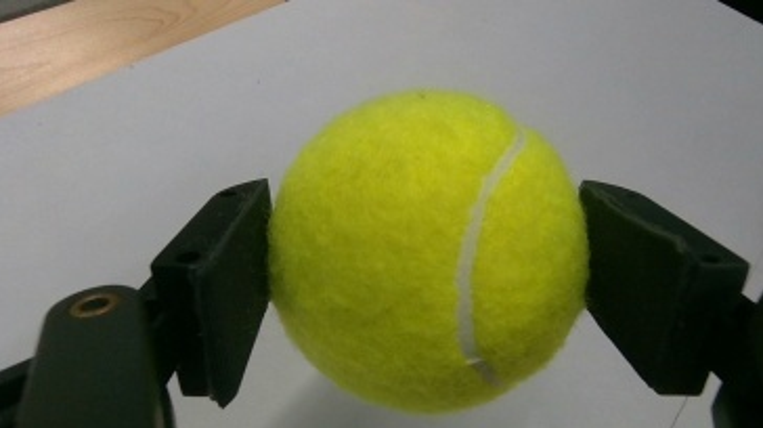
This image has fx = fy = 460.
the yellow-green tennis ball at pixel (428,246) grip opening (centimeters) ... 6.7
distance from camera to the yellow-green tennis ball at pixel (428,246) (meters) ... 0.081
